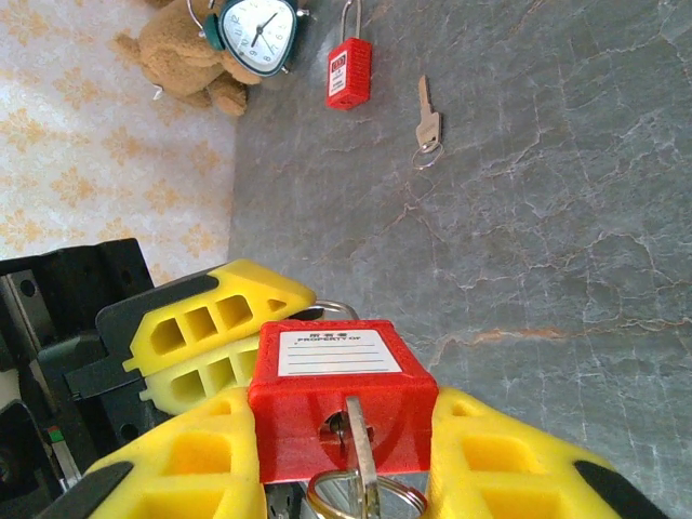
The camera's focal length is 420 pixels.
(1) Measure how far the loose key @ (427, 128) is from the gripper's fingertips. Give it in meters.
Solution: approx. 0.220 meters
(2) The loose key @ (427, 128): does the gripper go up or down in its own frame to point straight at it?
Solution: up
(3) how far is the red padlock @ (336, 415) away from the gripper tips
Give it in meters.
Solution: approx. 0.010 meters
